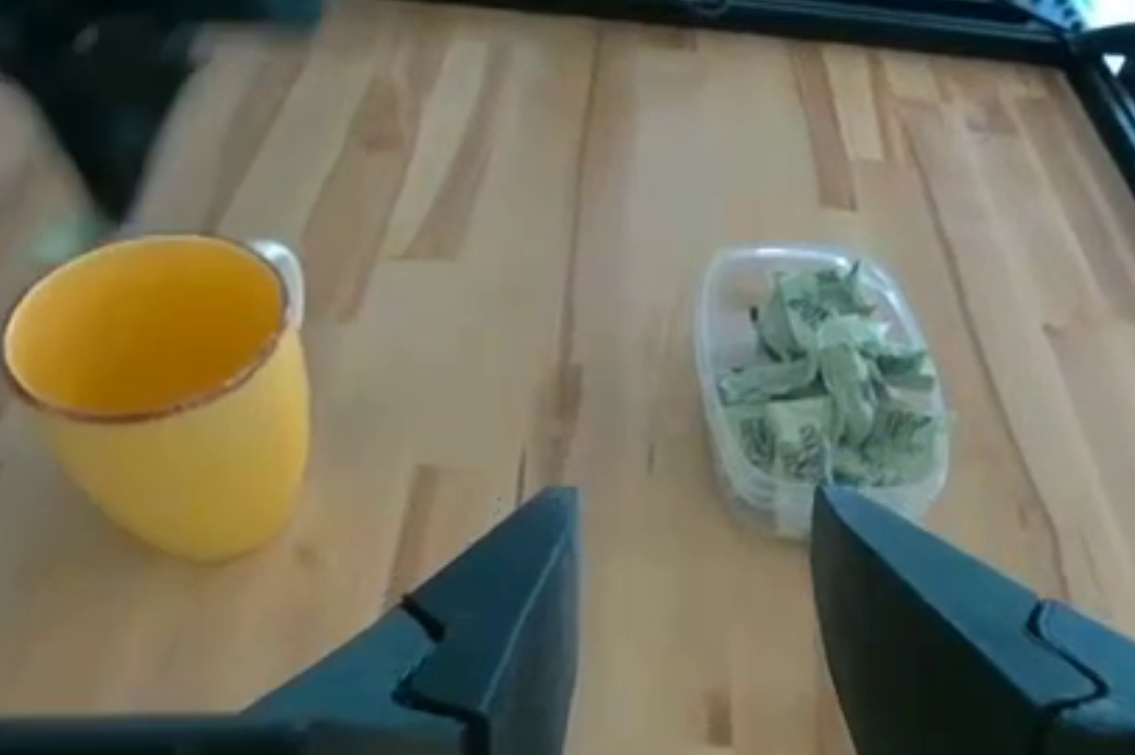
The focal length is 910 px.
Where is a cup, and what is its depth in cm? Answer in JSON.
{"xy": [152, 353], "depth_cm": 33.4}
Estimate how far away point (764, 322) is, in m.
0.42
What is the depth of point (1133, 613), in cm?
36.9
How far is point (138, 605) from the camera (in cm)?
33.3
